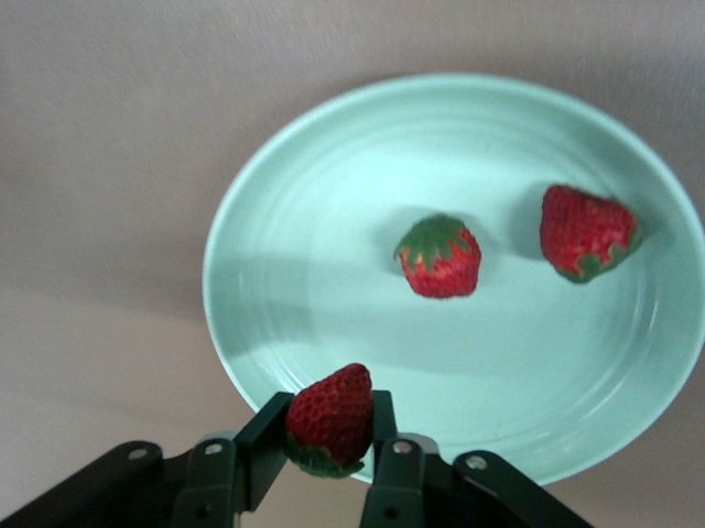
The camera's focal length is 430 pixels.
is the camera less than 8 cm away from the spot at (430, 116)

no

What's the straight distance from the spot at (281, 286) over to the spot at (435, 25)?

12.4 cm

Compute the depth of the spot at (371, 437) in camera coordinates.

13.9 cm

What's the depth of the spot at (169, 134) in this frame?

18.3 cm

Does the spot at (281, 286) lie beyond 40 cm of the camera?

no

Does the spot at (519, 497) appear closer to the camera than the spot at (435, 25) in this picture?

yes

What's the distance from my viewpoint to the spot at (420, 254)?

15.9 cm

